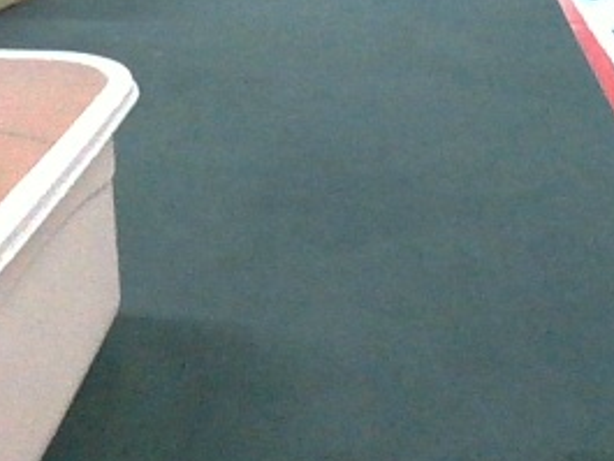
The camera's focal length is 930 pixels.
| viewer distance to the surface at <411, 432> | 46.1 centimetres |
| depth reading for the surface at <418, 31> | 117.9 centimetres |
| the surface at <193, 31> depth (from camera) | 118.4 centimetres |
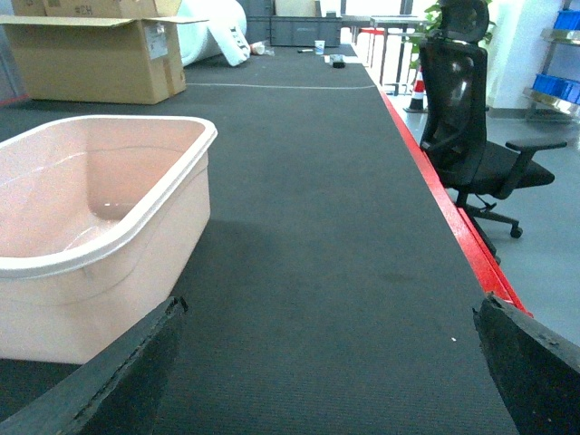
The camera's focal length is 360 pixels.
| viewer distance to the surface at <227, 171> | 73.3 centimetres |
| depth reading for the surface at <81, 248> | 24.0 centimetres |
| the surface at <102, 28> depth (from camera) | 107.0 centimetres |
